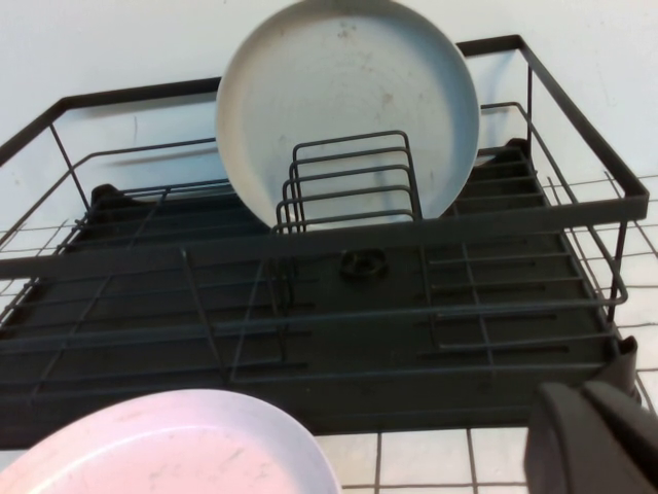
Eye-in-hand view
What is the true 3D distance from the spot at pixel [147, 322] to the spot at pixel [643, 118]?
423 millimeters.
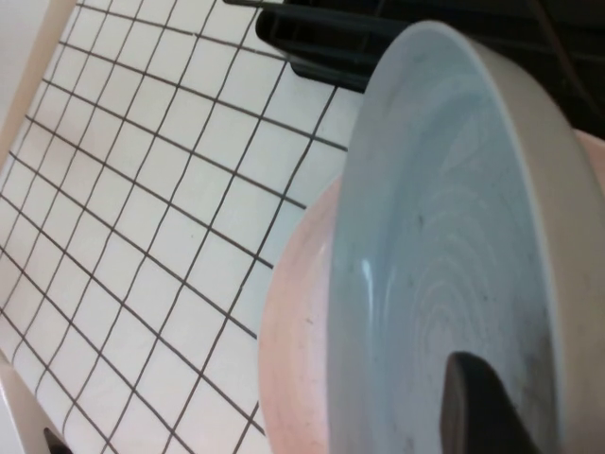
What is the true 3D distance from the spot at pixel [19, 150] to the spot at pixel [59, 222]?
135 millimeters.
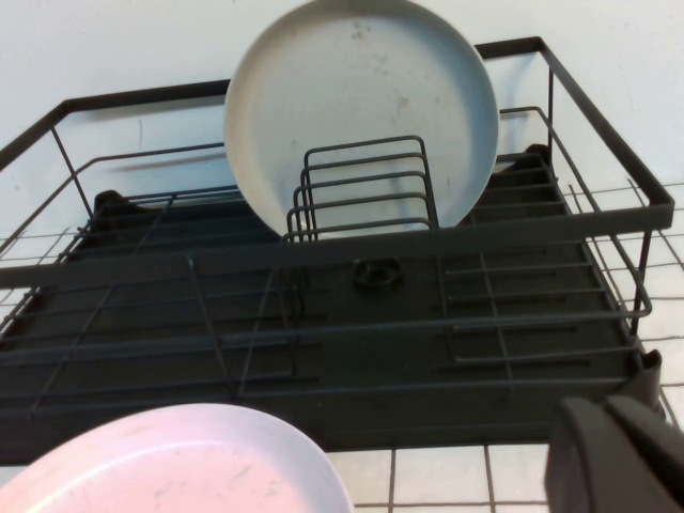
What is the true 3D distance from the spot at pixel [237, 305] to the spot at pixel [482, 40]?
271 millimeters.
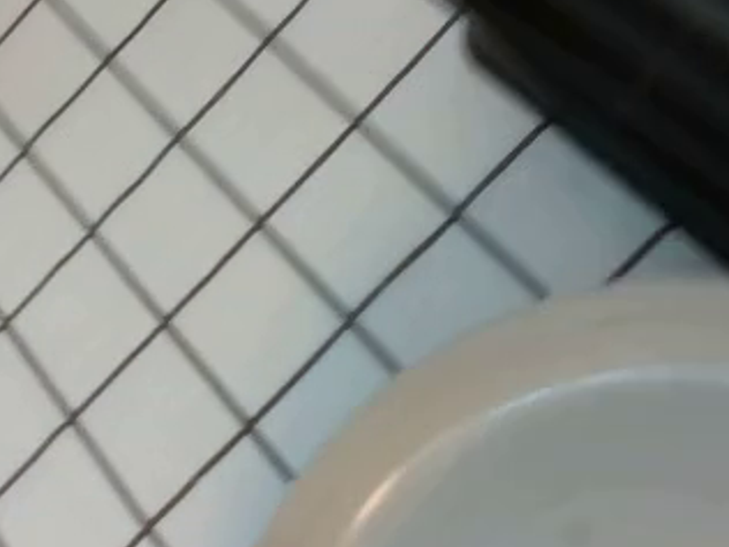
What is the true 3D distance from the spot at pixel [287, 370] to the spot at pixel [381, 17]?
120 millimeters.
